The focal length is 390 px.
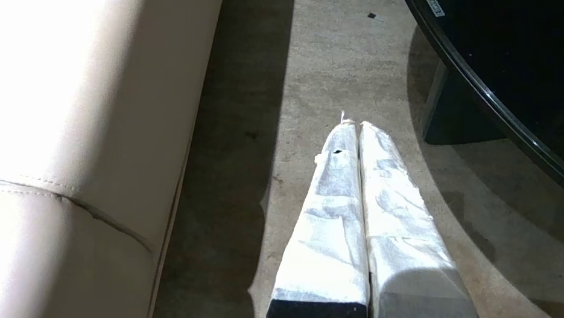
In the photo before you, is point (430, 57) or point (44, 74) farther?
point (430, 57)

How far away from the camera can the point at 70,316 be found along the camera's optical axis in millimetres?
314

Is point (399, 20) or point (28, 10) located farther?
point (399, 20)

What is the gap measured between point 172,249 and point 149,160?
30.1cm

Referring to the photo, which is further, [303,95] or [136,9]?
[303,95]

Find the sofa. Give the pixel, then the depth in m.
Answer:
[53, 83], 0.338 m

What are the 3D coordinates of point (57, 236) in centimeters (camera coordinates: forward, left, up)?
(30.3, 16.4, -5.7)

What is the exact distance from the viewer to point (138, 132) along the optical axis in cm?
41.2

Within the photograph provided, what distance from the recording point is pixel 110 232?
37.3 centimetres

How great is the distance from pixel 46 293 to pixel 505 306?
26.29 inches

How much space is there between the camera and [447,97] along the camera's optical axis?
2.011ft

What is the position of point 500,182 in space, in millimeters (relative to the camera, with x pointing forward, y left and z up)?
(736, -431, -47)

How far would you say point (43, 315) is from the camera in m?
0.282

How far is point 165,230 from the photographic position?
53.3cm

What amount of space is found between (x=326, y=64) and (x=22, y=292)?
710 mm

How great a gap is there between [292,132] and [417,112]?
268 millimetres

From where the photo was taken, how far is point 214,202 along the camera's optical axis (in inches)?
29.11

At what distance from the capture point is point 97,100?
0.346 m
